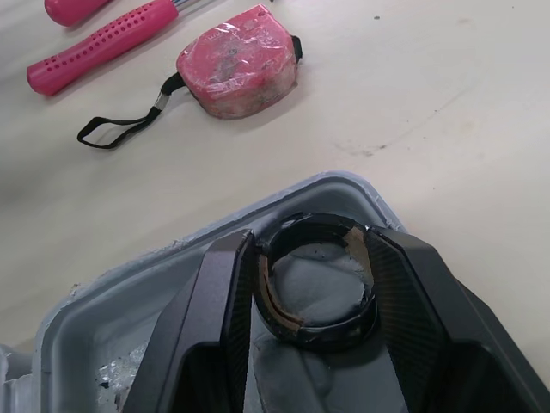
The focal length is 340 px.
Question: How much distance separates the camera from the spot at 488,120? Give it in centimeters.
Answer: The spot at 488,120 sits about 14 cm away.

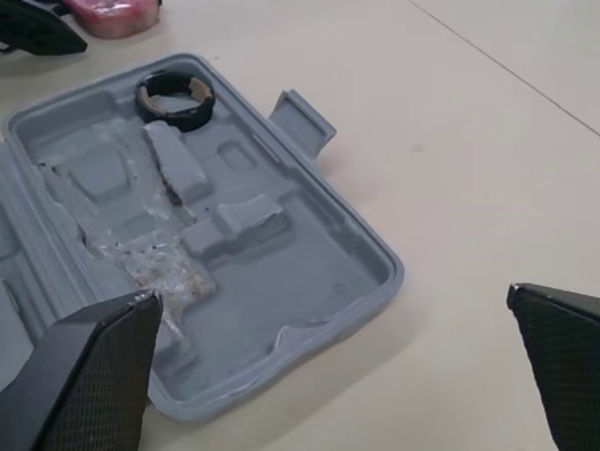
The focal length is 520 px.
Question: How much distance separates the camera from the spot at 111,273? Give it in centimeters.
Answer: The spot at 111,273 sits about 22 cm away.

